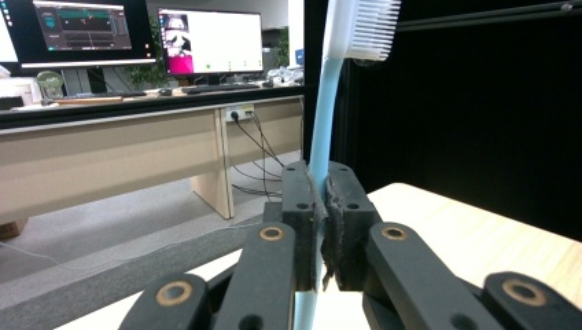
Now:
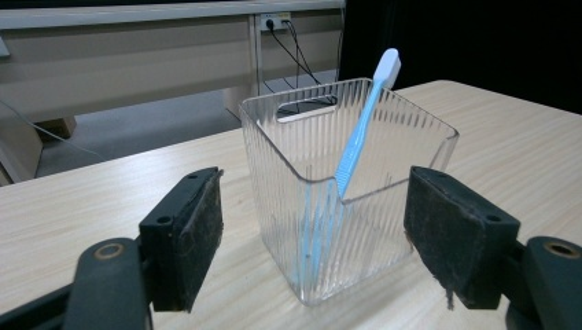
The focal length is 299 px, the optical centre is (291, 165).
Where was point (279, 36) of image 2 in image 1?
[243, 125]
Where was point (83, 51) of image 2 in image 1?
[43, 152]
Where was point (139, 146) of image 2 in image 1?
[99, 240]
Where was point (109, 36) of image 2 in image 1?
[72, 136]
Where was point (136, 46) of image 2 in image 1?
[101, 143]
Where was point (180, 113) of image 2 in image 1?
[145, 199]
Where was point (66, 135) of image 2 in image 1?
[15, 233]
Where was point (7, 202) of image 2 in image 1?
out of view
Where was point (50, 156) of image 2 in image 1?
out of view
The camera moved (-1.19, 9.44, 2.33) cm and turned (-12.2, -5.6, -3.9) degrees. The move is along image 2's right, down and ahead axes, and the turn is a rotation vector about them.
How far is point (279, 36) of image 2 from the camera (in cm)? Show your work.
Same point in image 1: (243, 125)
Lens distortion: small
Without the rotation = (243, 125) rotated by (12.2, 5.6, 3.9) degrees = (276, 56)
Parallax in y = 56 − 36 = 20 px
Pixels from centre = 56 − 165 = -109 px
Depth = (focal length × move down − pixels from centre × move ahead) ÷ parallax = (299 × 9.44 − (-109) × 2.33) ÷ 20 = (2822.56 − (-253.97)) ÷ 20 = 3076.53 ÷ 20 = 153.8 cm
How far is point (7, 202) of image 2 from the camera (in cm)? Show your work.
Same point in image 1: out of view, so can't triangulate
Depth ≈ 29.8 cm
